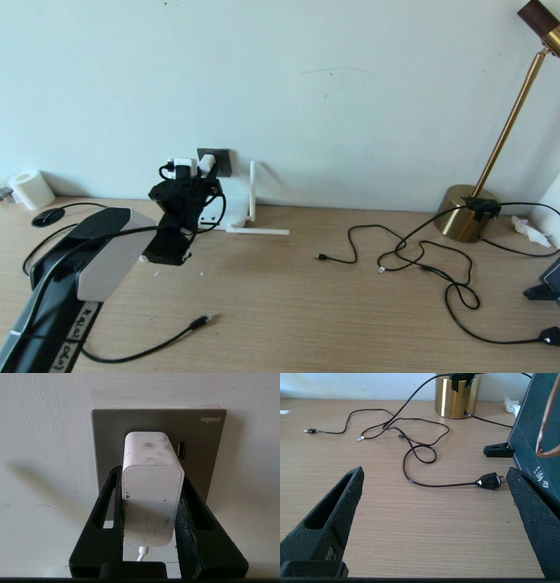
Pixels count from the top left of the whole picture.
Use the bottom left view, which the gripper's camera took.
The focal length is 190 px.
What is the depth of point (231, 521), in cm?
16.9
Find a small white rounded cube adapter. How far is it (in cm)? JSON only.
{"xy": [152, 489], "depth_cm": 9.6}
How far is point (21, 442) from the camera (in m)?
0.139
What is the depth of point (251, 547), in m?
0.182
